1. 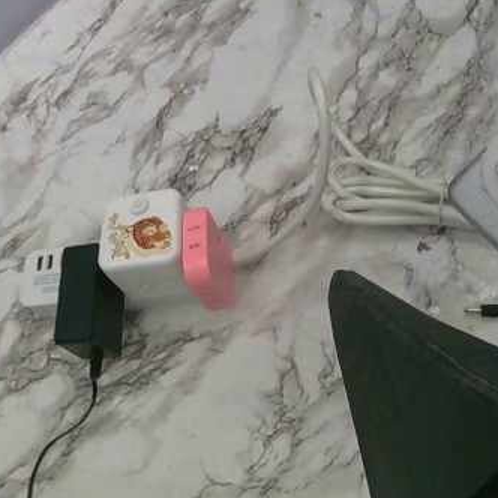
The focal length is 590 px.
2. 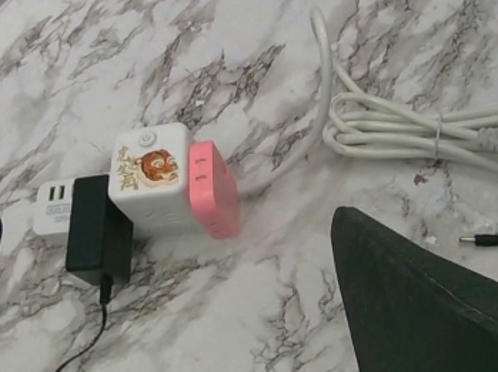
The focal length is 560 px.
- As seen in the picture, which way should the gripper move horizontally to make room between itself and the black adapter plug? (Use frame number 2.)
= right
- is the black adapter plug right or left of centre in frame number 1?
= left
